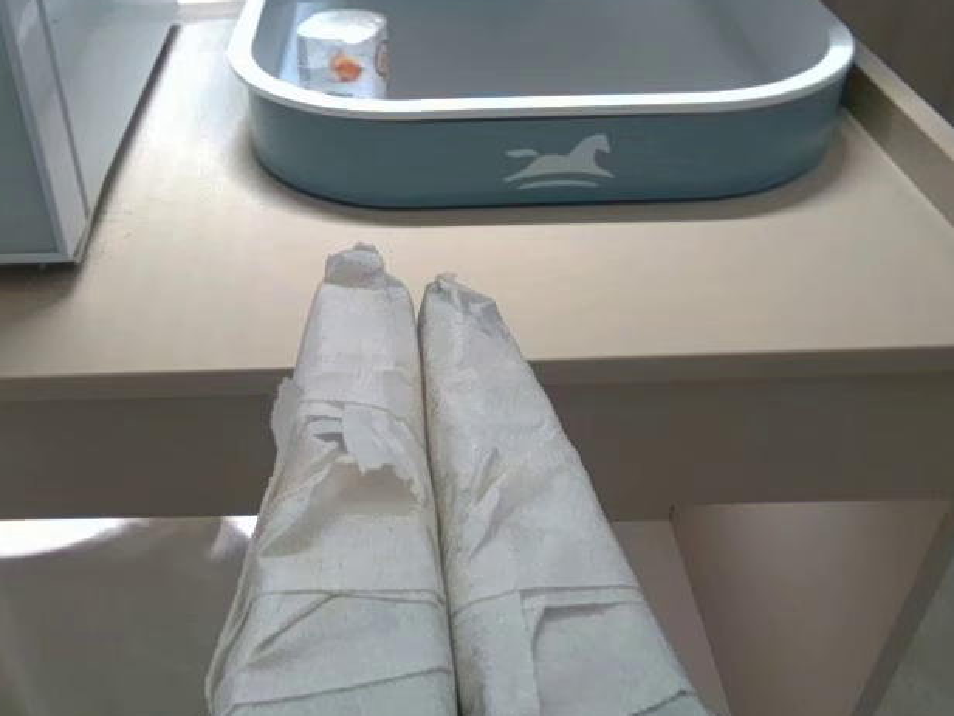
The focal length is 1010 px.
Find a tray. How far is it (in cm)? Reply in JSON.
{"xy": [621, 56], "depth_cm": 67.9}
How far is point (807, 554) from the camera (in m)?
0.69
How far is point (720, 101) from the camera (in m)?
0.49
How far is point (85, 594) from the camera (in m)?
0.72
